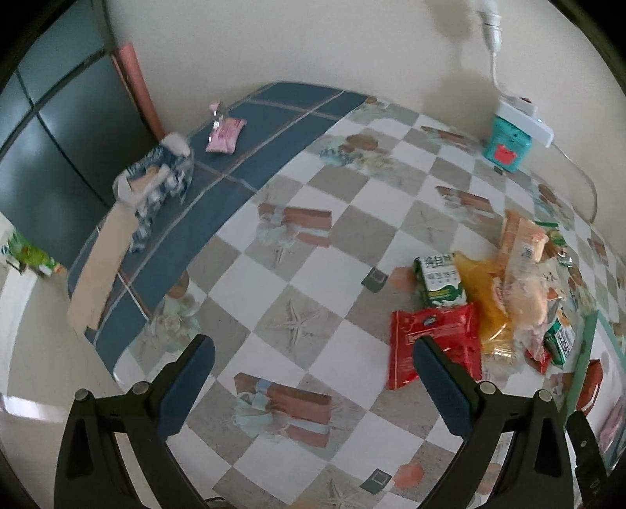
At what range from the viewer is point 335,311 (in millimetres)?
228

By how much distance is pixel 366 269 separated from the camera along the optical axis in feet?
0.81

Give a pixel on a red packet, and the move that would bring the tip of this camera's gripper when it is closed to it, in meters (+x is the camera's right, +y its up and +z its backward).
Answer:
(452, 328), offset (0.113, -0.013, -0.036)

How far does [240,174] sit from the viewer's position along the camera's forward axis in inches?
12.82

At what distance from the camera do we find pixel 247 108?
436 mm

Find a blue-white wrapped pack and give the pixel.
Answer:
(156, 180)

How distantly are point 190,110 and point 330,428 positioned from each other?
1193 mm

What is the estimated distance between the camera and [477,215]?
0.27 metres

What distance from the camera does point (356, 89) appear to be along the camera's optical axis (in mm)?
434

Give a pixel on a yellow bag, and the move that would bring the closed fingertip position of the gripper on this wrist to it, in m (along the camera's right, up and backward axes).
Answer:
(488, 301), offset (0.164, 0.005, -0.047)

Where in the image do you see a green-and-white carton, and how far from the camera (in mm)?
[439, 280], 208 mm

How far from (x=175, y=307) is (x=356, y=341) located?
0.20 m

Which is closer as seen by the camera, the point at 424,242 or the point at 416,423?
the point at 416,423

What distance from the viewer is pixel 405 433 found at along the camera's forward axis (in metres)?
0.17

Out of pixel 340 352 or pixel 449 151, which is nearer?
pixel 340 352

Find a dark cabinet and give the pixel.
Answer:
(66, 129)

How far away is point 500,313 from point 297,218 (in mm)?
244

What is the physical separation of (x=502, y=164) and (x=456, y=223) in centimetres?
21.8

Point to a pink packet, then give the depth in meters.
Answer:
[225,135], 0.336 meters

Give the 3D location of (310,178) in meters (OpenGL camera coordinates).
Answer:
(-0.003, 0.122, -0.310)

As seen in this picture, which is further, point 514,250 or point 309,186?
point 309,186

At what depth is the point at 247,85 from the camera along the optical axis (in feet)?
1.86

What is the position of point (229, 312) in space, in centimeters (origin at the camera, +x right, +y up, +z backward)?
(-8.5, -4.5, -23.5)
